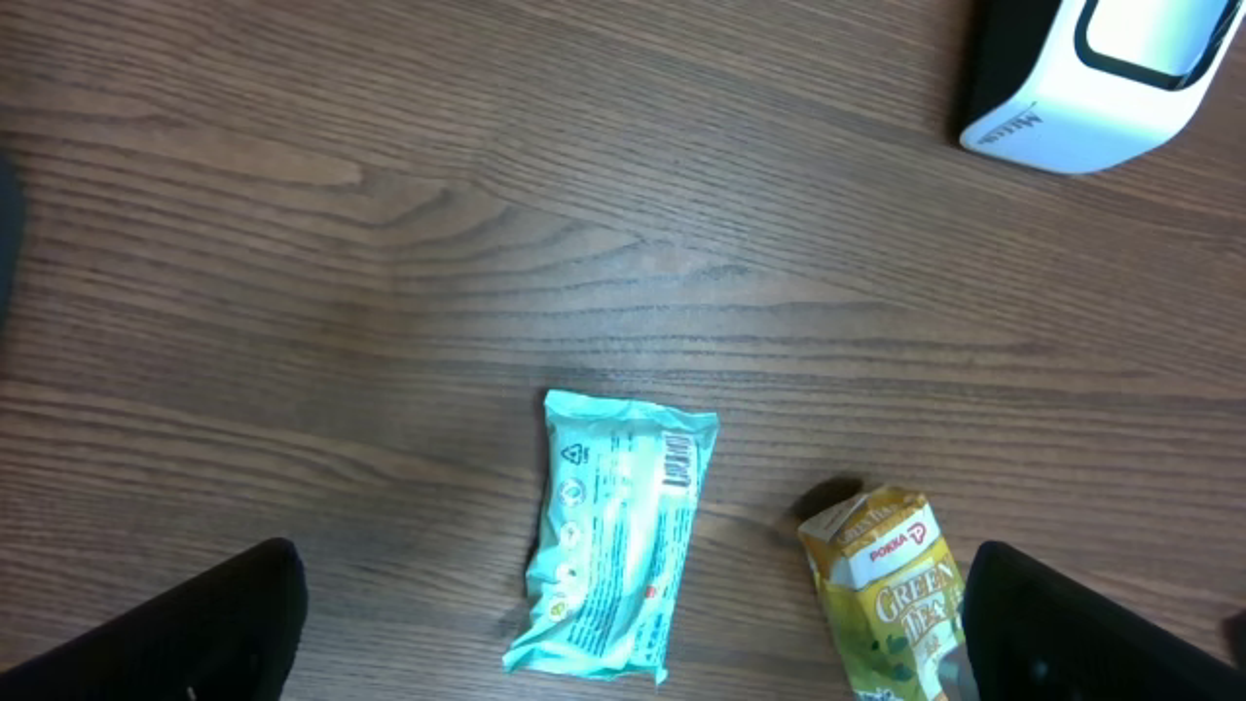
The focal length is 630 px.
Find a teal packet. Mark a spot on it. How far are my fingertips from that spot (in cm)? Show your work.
Where the fingertips would meet: pixel (621, 576), depth ≈ 9.5 cm
Teal packet: pixel (629, 446), depth ≈ 28.7 cm
Forward = object depth − fingertip depth = 28.7 − 9.5 = 19.2 cm
Right of the fingertips ≈ 0.2 cm
Down from the fingertips ≈ 0.9 cm
Distance = √(forward² + right² + down²) = √(19.2² + 0.2² + 0.9²) = 19.2 cm
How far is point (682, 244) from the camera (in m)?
0.311
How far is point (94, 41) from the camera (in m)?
0.261
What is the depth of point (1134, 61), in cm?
27.9
